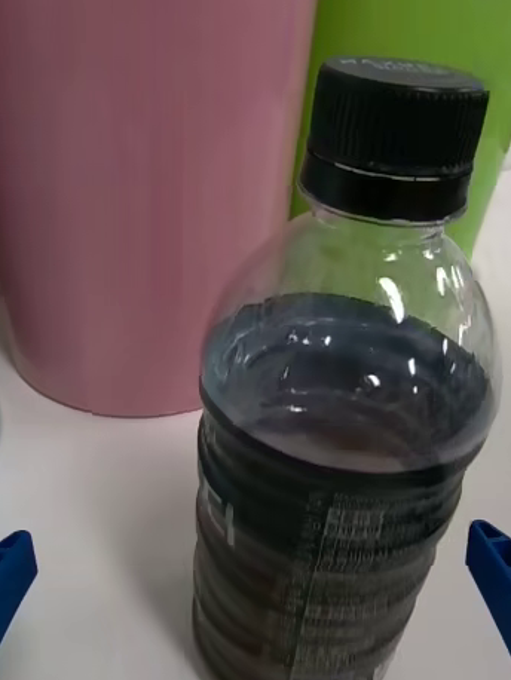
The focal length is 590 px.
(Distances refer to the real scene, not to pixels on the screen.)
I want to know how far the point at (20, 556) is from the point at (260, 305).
9.1 cm.
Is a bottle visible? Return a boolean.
True
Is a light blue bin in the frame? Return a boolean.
False
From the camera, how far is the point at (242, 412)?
11.7 cm.
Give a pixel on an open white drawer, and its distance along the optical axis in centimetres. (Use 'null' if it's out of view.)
null
